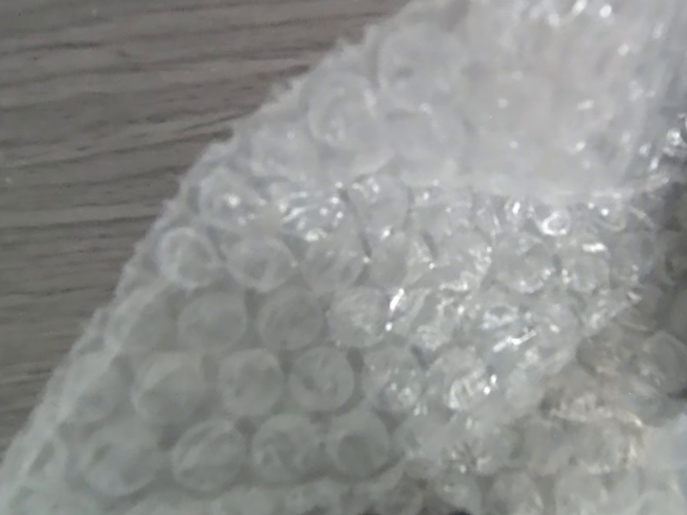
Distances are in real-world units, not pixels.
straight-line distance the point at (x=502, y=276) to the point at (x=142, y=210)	61 mm
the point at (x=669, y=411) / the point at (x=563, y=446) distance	18 mm
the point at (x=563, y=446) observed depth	95 mm
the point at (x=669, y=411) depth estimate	92 mm
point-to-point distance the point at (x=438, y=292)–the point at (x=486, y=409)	20 mm
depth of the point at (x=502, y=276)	92 mm
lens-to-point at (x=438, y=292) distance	93 mm
